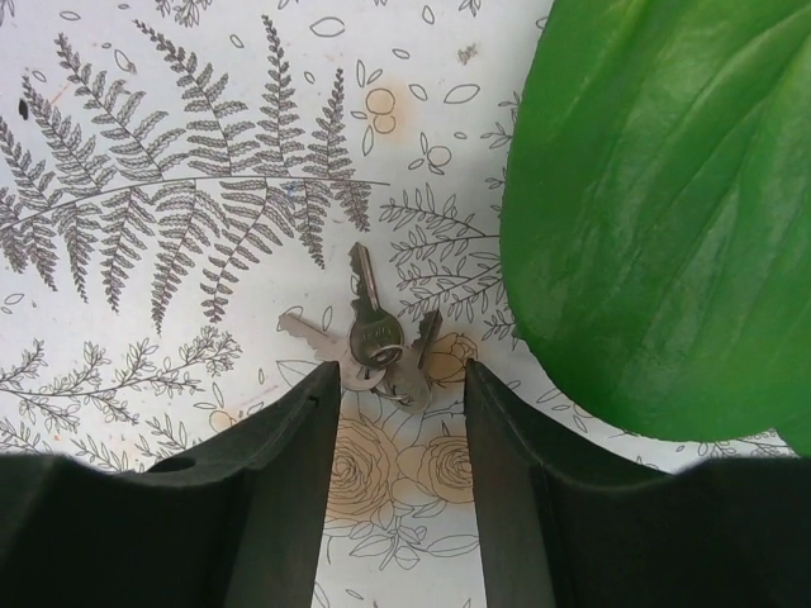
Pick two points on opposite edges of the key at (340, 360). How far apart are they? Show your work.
Actual span ≈ 4.0 cm
Edges: (283, 314), (374, 387)
Apparent span = √((374 − 283)² + (387 − 314)²) = 117 px
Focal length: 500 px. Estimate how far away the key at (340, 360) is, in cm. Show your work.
Depth = focal length × actual span / apparent span = 500 × 4.0 / 117 = 17.1 cm
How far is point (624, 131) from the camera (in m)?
0.094
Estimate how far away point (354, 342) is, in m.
0.167
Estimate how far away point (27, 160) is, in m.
0.172
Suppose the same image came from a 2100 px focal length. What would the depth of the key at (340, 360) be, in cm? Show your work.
Depth = focal length × actual span / apparent span = 2100 × 4.0 / 117 = 71.8 cm
